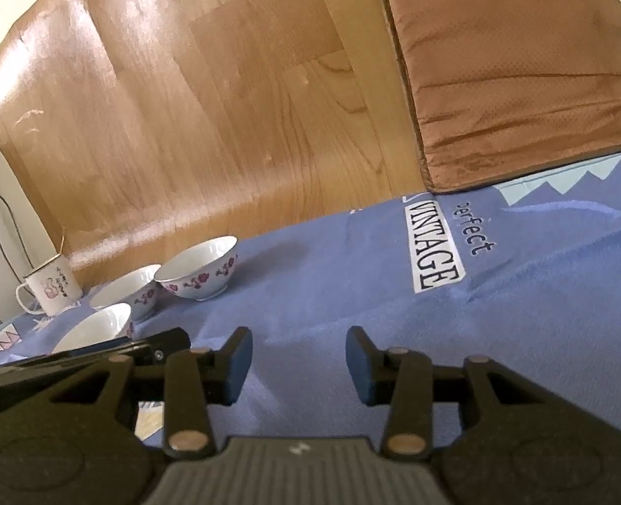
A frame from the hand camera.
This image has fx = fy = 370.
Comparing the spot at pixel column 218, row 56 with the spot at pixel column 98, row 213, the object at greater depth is the spot at pixel column 98, row 213.
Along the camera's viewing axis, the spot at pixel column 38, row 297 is 489 millimetres out.
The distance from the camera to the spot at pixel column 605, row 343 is 122 millimetres.
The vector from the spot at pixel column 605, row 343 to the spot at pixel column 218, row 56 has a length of 494 millimetres.
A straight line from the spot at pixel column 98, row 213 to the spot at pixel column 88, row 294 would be 146 millimetres long.
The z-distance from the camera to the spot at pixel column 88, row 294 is 540 millimetres.
